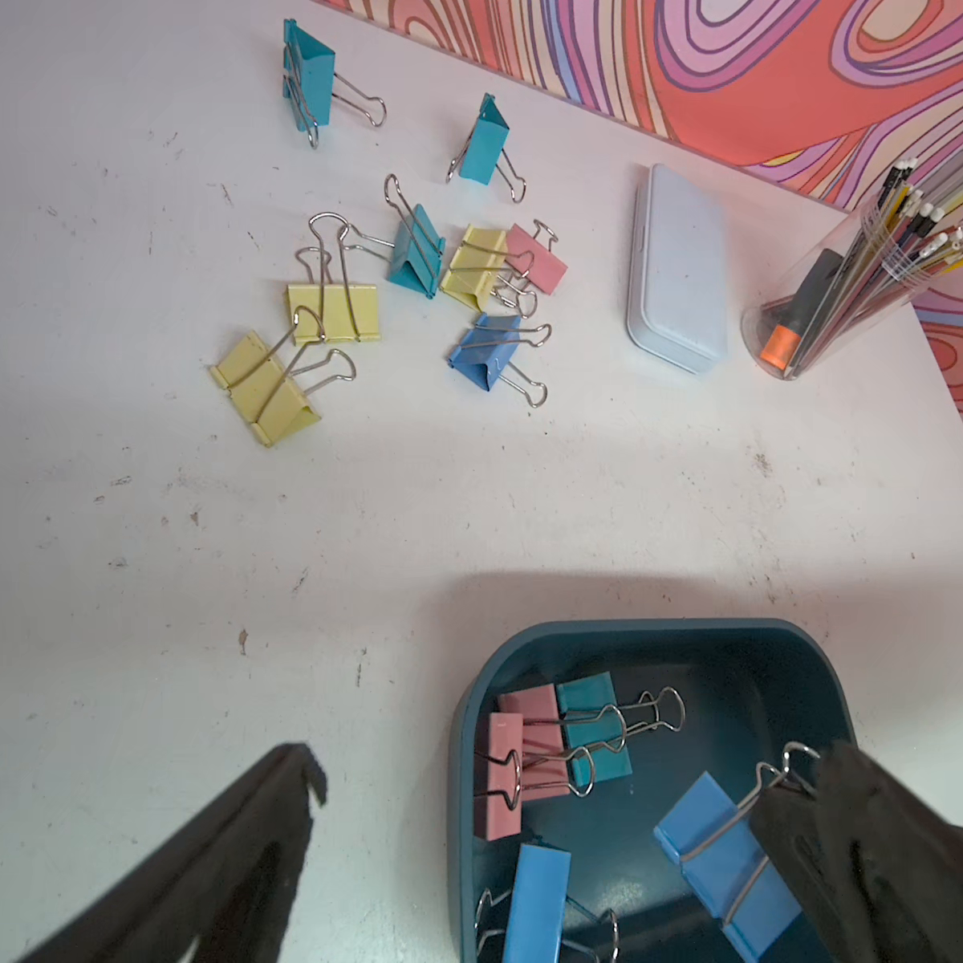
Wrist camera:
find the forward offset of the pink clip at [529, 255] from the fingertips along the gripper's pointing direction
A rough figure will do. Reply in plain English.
It's 0.38 meters.
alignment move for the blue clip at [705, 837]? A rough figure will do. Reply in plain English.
Roughly 0.05 meters to the right and 0.12 meters down.
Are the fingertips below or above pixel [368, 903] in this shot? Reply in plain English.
In the shot, the fingertips are above pixel [368, 903].
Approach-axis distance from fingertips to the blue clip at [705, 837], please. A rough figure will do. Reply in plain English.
Around 0.06 meters to go.
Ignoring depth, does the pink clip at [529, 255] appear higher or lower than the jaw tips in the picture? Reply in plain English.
In the picture, the pink clip at [529, 255] appears higher than the jaw tips.
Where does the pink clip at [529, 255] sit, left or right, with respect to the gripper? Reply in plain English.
Hmm, left.
